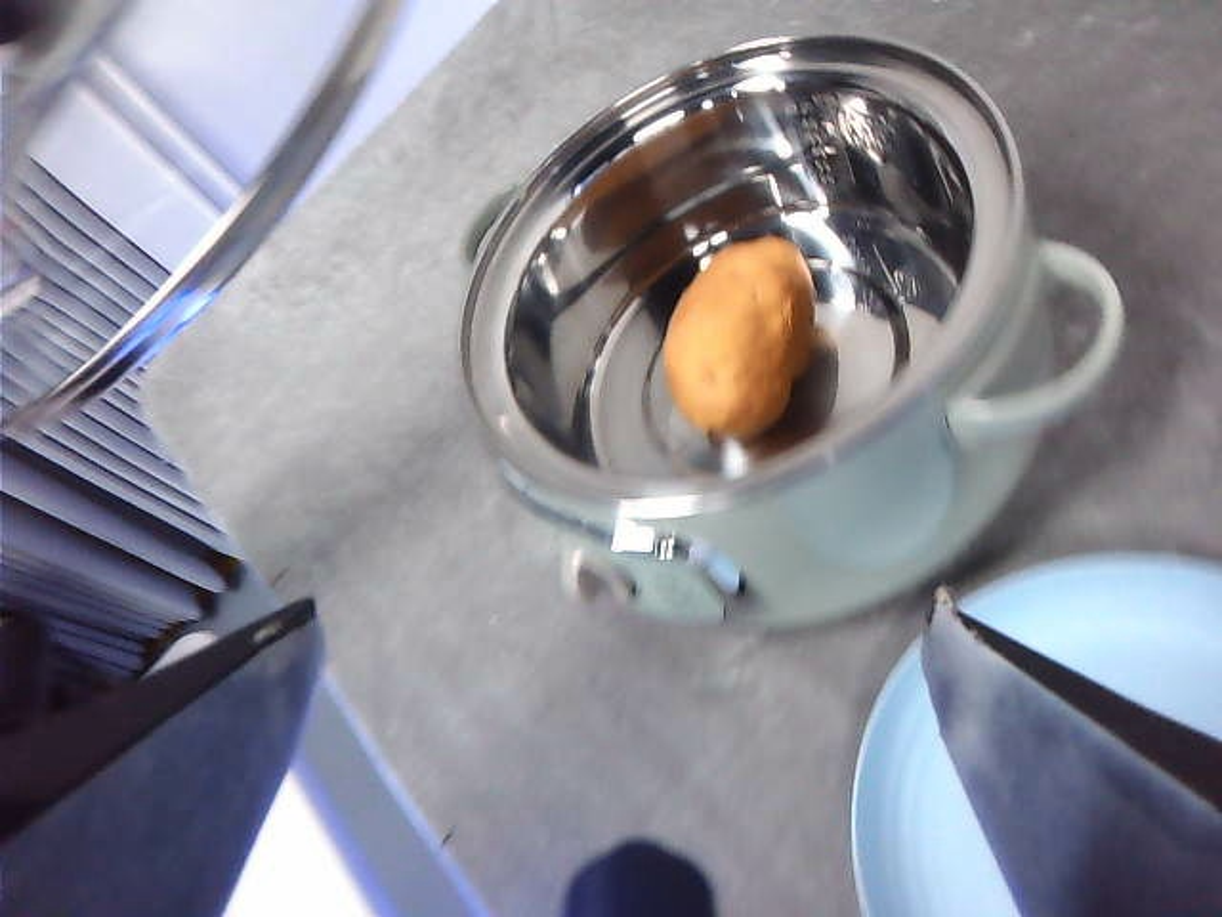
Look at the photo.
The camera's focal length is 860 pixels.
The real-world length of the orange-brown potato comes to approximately 93 mm.
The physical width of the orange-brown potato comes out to 64 mm.
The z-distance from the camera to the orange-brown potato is 366 mm.
